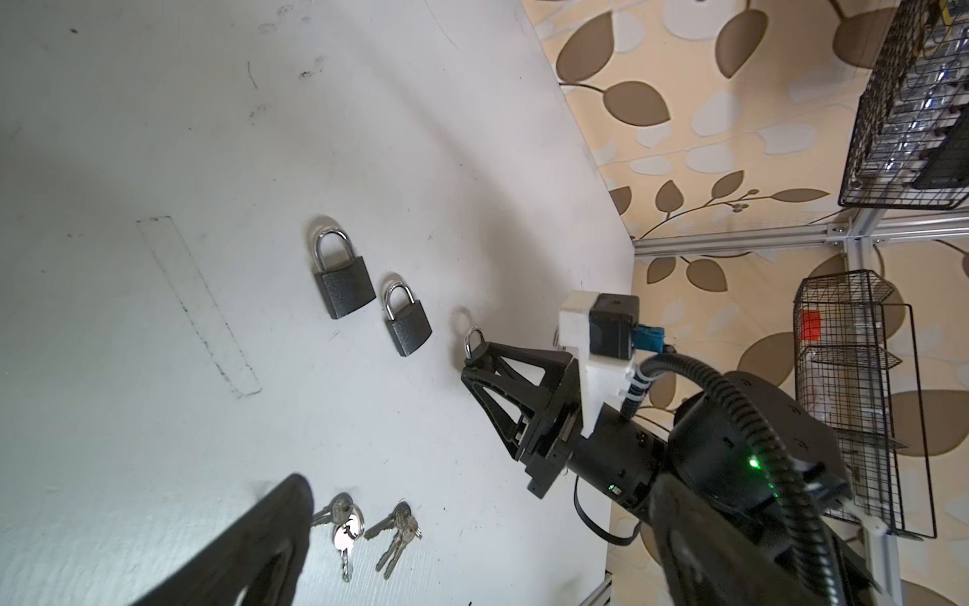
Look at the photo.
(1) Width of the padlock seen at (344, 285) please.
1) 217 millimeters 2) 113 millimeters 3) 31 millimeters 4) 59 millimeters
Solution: 3
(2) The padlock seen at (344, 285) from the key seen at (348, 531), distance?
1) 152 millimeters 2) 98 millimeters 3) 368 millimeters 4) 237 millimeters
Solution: 1
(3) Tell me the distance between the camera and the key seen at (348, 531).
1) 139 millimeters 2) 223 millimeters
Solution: 2
